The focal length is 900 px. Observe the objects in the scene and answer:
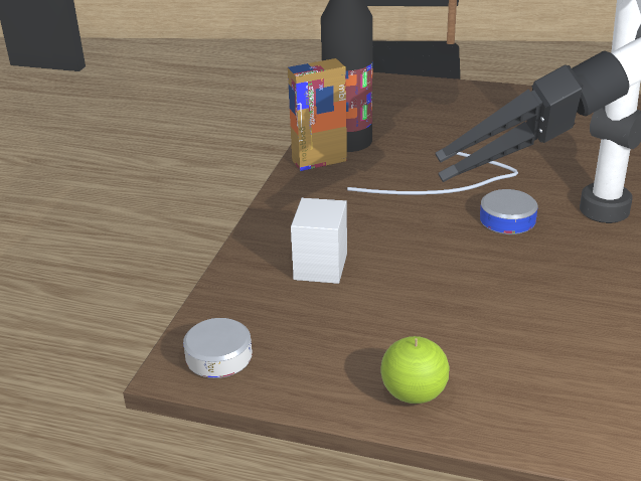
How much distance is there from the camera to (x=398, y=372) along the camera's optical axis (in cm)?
103.7

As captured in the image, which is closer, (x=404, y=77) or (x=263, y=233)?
(x=263, y=233)

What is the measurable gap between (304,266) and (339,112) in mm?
362

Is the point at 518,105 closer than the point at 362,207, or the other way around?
the point at 518,105

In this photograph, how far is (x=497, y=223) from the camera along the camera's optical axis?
1366 mm

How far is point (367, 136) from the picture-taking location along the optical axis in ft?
5.294

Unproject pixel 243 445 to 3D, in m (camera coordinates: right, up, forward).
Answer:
(-0.193, -0.509, 2.236)

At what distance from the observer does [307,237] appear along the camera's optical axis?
4.088 feet

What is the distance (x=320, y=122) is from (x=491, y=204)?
33.0 centimetres

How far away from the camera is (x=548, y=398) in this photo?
1077 mm

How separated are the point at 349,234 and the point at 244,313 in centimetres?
24.2

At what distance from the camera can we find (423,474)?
7.037 feet

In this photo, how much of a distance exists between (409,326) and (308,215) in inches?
8.27

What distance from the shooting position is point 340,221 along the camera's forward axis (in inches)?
49.15

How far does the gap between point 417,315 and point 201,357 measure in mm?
301

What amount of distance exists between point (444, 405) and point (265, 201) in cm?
53.5

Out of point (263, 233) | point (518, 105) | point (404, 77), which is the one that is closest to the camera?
point (518, 105)

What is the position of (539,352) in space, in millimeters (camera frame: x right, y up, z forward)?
(277, -142, 1146)

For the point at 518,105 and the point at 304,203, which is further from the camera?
the point at 304,203

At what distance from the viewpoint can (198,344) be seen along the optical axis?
44.15 inches

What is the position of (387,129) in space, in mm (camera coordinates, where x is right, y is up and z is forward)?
(126, 207, 1683)

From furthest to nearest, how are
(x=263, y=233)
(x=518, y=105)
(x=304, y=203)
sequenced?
(x=263, y=233) → (x=304, y=203) → (x=518, y=105)

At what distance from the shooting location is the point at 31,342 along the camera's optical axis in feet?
8.499
